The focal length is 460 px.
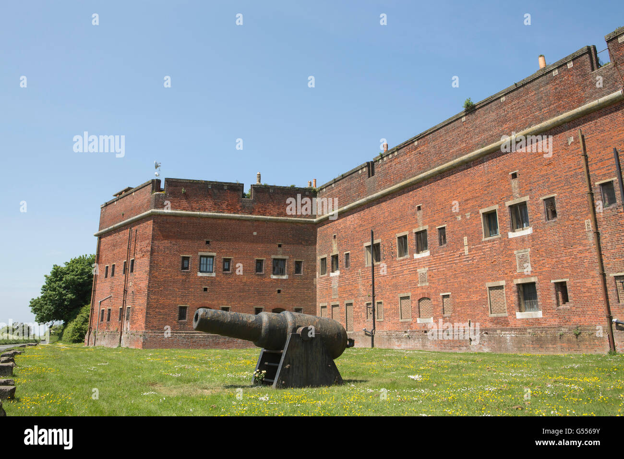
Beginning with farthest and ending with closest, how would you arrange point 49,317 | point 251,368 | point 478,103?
point 49,317, point 478,103, point 251,368

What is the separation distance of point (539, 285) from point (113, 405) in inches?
592

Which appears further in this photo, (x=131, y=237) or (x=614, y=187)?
(x=131, y=237)

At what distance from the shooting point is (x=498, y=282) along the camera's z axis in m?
18.3

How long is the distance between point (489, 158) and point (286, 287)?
50.2 ft

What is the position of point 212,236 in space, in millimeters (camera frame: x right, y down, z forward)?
(-6295, 472, 29172)

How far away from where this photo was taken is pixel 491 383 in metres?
9.16

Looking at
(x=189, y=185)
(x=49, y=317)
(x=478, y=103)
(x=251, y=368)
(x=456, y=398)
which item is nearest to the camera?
(x=456, y=398)

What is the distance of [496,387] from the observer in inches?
338

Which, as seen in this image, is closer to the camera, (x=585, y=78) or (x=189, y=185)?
(x=585, y=78)

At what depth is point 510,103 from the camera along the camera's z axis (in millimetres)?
18906

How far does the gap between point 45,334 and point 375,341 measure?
42.7m

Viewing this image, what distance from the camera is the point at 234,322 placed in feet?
28.0

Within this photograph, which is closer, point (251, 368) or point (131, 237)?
point (251, 368)

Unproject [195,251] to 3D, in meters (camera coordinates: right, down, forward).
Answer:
(-7.30, 1.40, 28.80)

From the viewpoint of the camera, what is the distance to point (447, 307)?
20547 millimetres

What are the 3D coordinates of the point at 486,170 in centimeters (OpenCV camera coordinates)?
(740, -251, 1944)

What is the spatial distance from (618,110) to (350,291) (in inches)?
626

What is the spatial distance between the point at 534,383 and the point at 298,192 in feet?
77.9

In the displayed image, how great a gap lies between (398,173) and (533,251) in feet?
28.7

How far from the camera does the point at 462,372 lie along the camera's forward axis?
37.5 ft

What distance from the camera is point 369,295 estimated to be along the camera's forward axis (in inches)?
990

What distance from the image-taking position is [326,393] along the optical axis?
7906 mm
